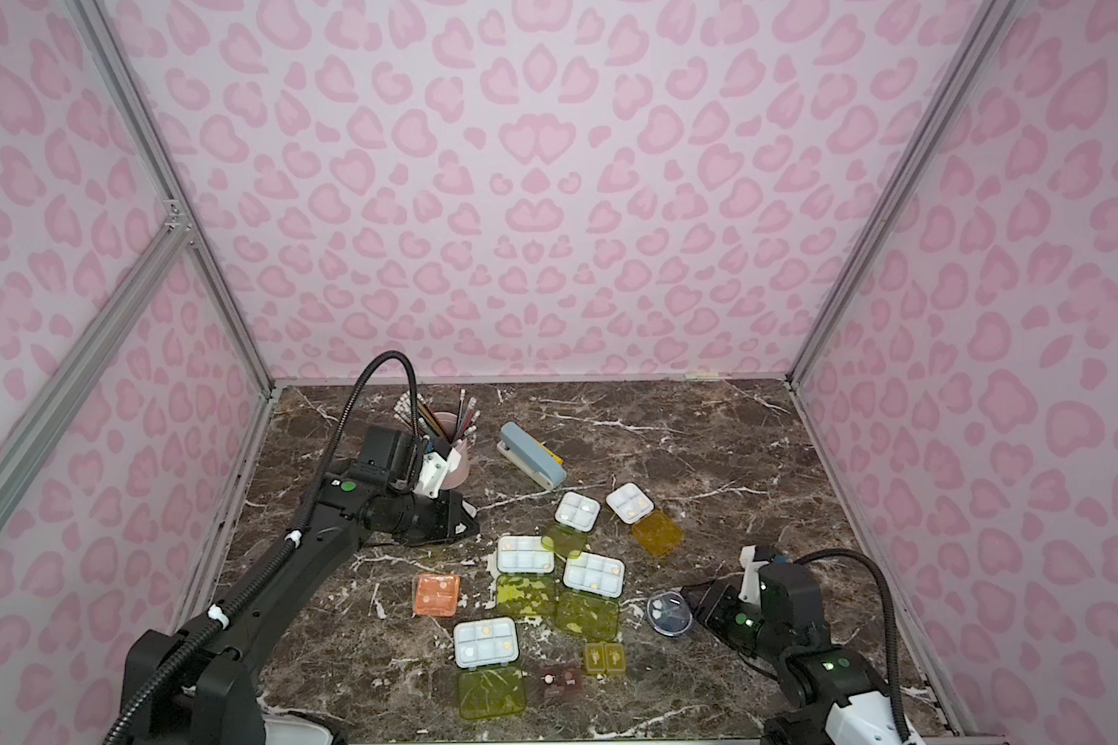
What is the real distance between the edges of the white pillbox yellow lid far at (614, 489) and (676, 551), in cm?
15.3
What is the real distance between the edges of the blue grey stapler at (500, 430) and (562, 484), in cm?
15.5
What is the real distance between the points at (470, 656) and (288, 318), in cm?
75.6
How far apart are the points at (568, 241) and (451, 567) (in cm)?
62.3
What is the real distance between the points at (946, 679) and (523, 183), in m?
1.049
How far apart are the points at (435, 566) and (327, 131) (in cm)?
72.5
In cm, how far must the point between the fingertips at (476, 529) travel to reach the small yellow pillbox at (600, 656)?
27.0
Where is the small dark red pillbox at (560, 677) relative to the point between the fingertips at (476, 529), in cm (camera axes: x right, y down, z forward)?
12.6, 23.0, 3.3
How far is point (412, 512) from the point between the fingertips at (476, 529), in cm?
14.4
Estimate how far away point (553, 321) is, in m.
1.165
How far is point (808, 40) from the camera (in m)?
0.787
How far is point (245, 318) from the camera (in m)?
1.142
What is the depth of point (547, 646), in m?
0.867
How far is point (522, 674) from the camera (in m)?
0.837
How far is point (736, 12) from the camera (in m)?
0.769
